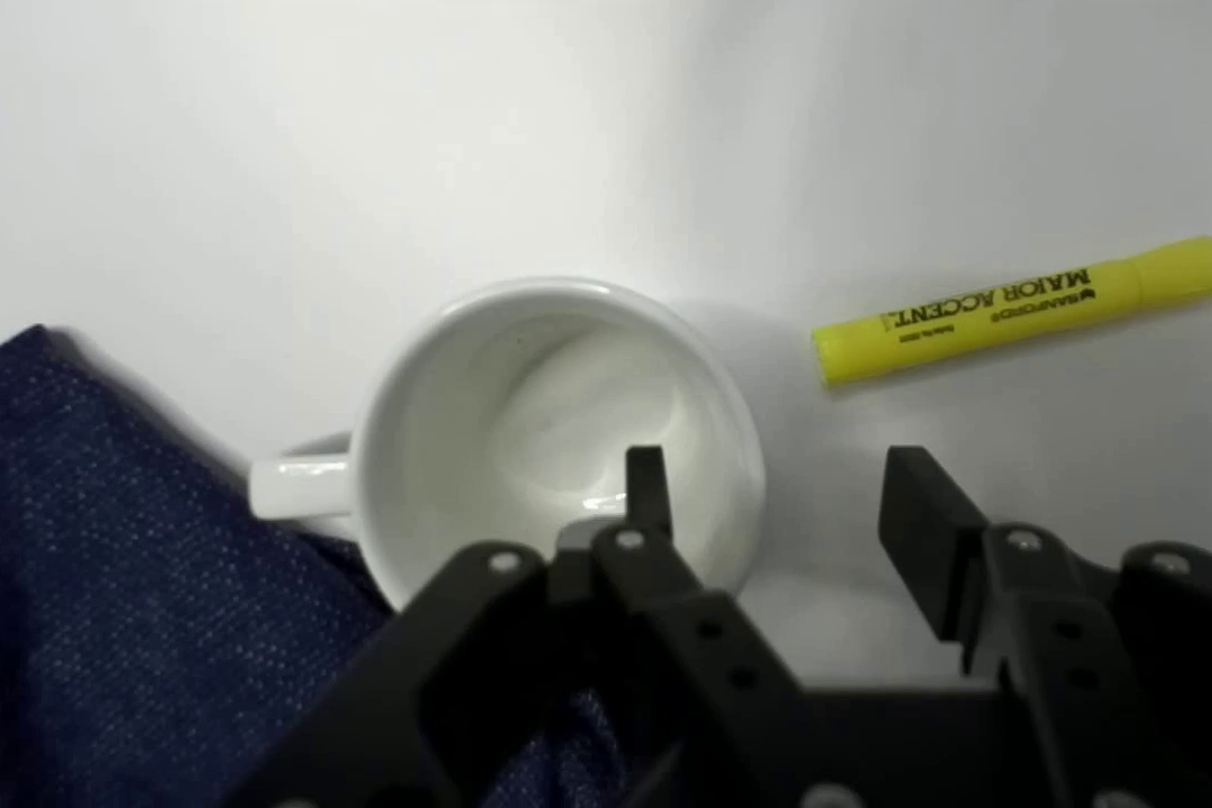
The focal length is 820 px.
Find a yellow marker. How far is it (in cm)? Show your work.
Pixel: (1027, 310)
Edges: (1021, 280), (1034, 337)
Span in the image = √((1034 - 1021)² + (337 - 280)²) = 58 px
Physical span ≈ 1.7 cm
Depth = focal length · physical span / span in the image = 820 · 1.7 / 58 = 24.0 cm
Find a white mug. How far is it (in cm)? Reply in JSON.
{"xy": [561, 372], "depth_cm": 26.5}
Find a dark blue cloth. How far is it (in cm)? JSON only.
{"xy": [90, 582], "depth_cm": 25.6}
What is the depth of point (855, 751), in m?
0.078
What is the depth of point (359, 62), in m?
0.255
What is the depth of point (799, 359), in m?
0.261
